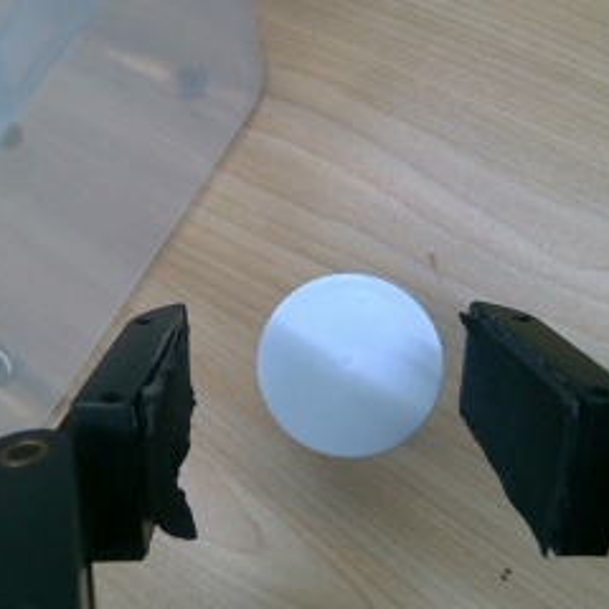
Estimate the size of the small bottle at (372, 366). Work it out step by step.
Real size ≈ 4.0 cm
Edges: (257, 366), (442, 366)
Apparent size = 442 − 257 = 185 px
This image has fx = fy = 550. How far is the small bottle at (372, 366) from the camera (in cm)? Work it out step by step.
Distance from the camera = focal length × real size ÷ apparent size = 550 × 4.0 ÷ 185 = 11.9 cm
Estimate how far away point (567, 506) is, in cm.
7.2
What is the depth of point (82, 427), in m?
0.069
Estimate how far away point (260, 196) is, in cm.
18.6
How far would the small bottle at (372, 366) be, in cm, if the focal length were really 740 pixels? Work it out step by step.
Distance from the camera = focal length × real size ÷ apparent size = 740 × 4.0 ÷ 185 = 16.0 cm
